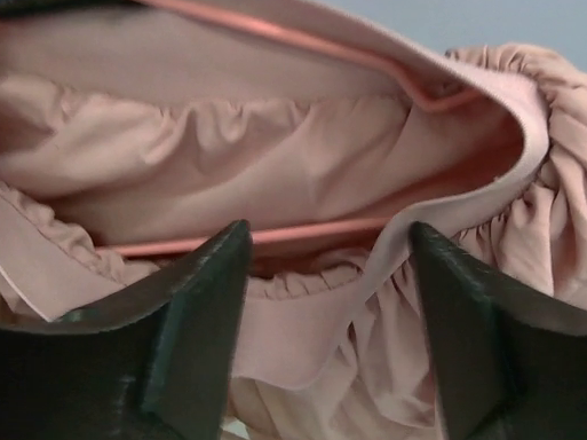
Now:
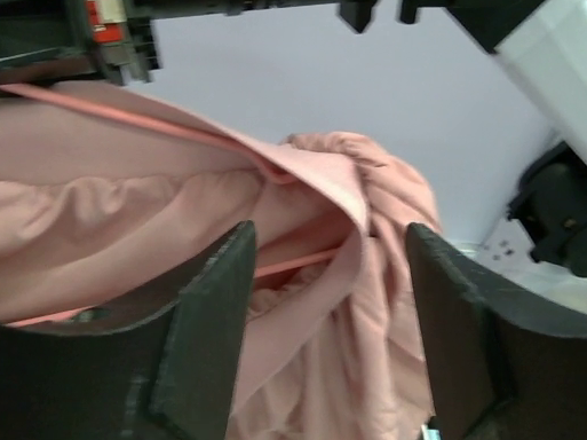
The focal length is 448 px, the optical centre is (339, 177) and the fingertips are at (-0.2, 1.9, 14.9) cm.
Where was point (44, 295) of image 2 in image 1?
[172, 222]
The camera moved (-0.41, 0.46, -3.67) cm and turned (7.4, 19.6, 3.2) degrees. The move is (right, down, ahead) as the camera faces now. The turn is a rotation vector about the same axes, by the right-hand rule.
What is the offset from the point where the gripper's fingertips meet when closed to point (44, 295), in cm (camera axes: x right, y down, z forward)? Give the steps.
Match in image 1: (172, 222)
Lens distortion: small
Without the rotation = (172, 222) rotated by (-7.4, -19.6, -3.2) degrees = (-40, 316)
Shift in x = -40 - 44 = -84 px
Pixels from centre = -40 - 339 = -379 px
Depth = (focal length * move right - pixels from centre * move ahead) / shift = (448 * (-0.41) - (-379) * (-3.67)) / (-84) = (-183.68 - 1390.93) / (-84) = -1574.61 / (-84) = 18.7 cm
Right of the camera ~ -12.5 cm
Down from the camera ~ 5.0 cm
From the fingertips = (right, down, depth) - fingertips = (-12.5, 5.0, 18.7) - (-0.2, 1.9, 14.9) = (-12.3, 3.1, 3.8) cm
Between the fingers? no
